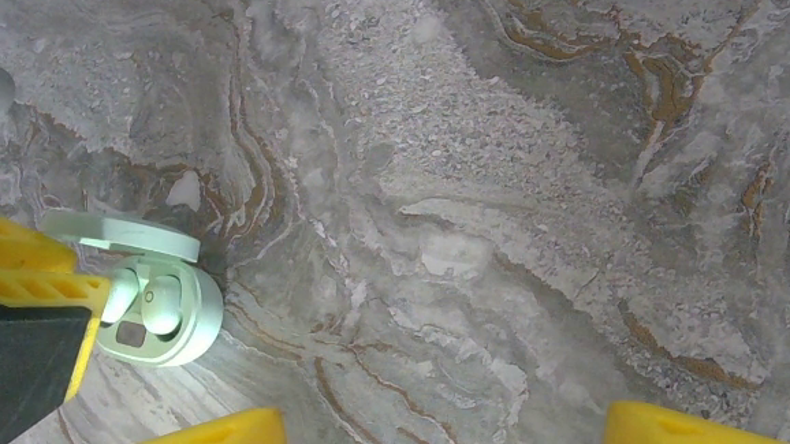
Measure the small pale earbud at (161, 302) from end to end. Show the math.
Real span ≈ 2.1 cm
Edges: (161, 276), (161, 334)
Span in the image = 334 − 276 = 58 px
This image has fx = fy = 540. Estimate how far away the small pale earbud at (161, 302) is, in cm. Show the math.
Distance from the camera = focal length × real span / span in the image = 540 × 2.1 / 58 = 19.6 cm
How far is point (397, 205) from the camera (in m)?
0.192
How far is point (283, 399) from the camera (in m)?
0.189
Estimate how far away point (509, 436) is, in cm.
15.6
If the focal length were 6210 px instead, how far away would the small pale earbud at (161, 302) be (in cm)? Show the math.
Distance from the camera = focal length × real span / span in the image = 6210 × 2.1 / 58 = 224.8 cm
